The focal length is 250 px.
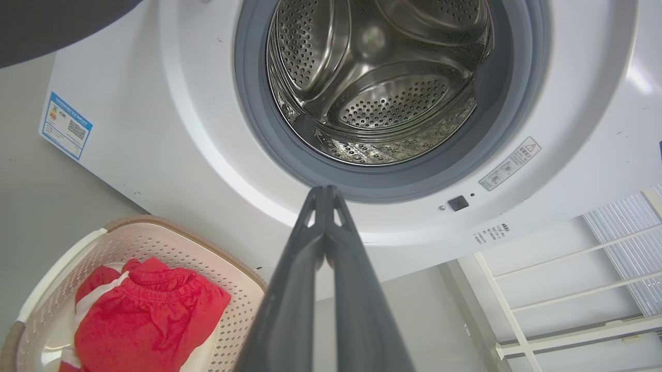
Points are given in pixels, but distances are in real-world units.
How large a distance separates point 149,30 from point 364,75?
1.760 feet

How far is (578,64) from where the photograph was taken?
0.243 metres

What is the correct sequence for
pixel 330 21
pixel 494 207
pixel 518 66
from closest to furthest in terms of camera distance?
pixel 518 66, pixel 494 207, pixel 330 21

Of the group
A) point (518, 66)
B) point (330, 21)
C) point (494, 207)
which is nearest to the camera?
point (518, 66)

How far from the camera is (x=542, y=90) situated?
265 mm

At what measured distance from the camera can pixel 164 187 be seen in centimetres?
42.5

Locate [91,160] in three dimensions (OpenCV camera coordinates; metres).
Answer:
(-0.409, -0.027, 0.420)

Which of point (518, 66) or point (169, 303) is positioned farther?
point (169, 303)

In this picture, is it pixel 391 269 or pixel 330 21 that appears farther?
pixel 330 21

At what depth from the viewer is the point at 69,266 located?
27.1cm

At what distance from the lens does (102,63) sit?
30.8 centimetres

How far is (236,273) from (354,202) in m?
0.238

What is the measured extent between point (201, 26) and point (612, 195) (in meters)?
0.538

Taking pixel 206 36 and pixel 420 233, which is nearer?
pixel 206 36

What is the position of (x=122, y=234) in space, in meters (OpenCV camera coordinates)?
(-0.294, 0.083, 0.351)

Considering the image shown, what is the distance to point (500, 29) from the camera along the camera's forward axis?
0.255 meters

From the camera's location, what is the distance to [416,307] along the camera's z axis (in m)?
1.134

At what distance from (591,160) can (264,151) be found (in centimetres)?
41.2

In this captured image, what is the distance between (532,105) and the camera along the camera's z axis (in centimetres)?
27.6

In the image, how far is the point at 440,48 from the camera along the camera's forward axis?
0.609 meters

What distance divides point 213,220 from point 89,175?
0.811ft

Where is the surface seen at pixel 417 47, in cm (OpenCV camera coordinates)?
(21.8, -32.0, 62.1)

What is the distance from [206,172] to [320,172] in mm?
176
